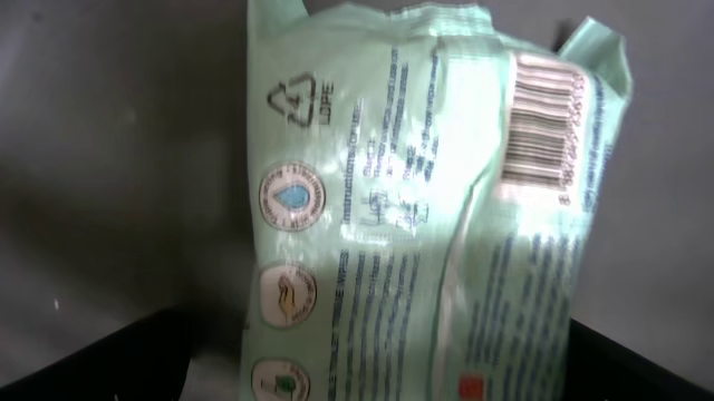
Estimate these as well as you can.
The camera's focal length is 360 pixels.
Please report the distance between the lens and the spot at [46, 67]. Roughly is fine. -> 3 inches
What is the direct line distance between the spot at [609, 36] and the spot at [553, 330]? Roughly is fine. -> 3 inches
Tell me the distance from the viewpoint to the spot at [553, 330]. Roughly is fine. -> 3 inches
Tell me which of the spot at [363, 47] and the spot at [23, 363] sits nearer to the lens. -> the spot at [363, 47]
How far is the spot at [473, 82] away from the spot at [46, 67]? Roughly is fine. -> 4 inches
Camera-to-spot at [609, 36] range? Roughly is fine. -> 3 inches
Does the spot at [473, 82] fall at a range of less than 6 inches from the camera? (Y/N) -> Y
